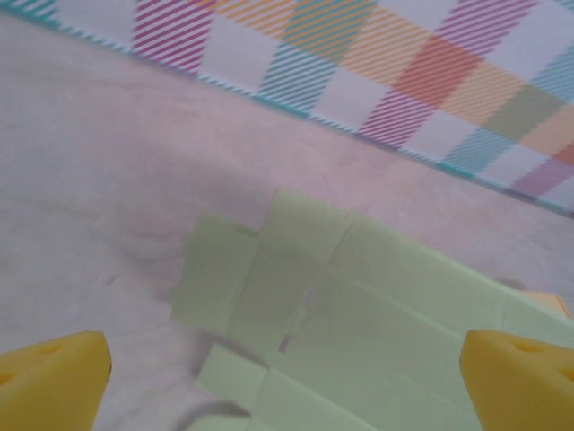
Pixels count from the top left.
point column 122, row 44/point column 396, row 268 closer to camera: point column 396, row 268
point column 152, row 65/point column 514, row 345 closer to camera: point column 514, row 345
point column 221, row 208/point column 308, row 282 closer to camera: point column 308, row 282
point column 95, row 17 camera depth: 42.7 cm
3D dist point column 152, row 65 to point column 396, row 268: 41.3 cm
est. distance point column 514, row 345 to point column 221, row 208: 31.6 cm
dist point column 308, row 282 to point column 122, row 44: 42.2 cm
